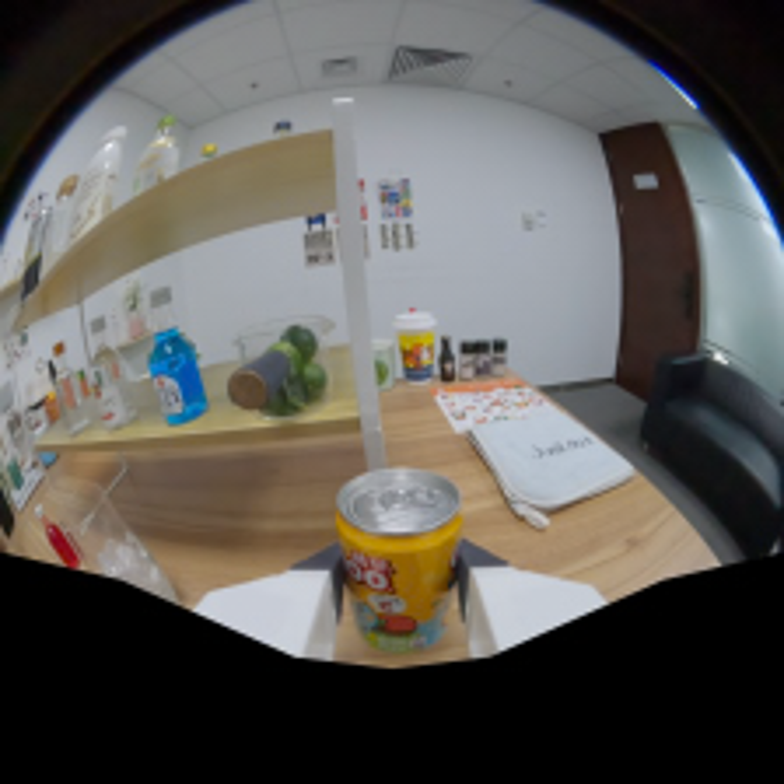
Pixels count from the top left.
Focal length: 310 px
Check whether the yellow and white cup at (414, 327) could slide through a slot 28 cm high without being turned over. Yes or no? yes
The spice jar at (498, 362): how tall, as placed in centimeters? 7.5 cm
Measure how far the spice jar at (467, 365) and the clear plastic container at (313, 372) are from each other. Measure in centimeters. 51.2 cm
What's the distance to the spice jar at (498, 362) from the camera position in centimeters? 64.6 cm
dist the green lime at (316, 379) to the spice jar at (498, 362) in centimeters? 54.4 cm
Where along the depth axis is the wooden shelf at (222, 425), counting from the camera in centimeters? 17.9 cm
